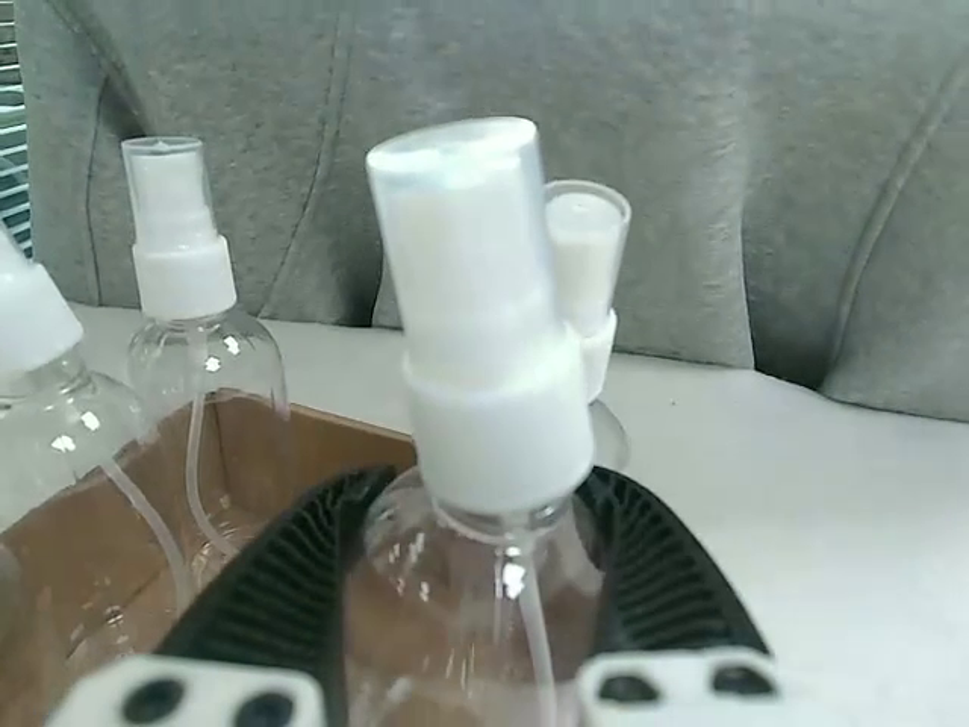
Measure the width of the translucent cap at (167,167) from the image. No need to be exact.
about 0.02 m
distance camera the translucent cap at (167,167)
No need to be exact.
about 0.16 m
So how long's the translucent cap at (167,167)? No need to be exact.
about 0.03 m
